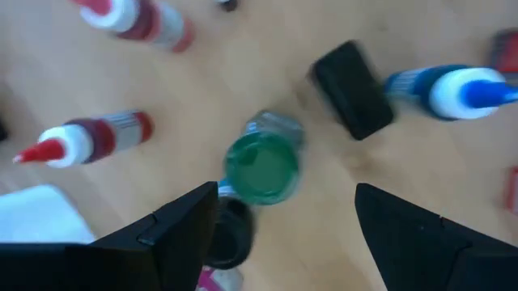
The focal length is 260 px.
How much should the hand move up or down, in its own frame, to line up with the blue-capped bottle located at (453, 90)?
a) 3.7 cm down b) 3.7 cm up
b)

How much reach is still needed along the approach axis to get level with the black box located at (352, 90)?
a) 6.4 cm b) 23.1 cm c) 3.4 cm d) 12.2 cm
a)

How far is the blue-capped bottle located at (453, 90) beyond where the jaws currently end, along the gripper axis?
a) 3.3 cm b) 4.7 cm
b)

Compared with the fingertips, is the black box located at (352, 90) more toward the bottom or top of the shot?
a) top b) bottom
a)

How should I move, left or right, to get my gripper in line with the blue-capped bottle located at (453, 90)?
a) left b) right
b)

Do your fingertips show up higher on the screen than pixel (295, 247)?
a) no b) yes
b)

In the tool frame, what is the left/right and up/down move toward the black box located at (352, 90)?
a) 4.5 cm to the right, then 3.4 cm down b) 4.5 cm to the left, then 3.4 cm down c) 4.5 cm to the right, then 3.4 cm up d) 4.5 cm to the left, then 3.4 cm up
c)

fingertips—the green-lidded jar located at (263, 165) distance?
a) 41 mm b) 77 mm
a)

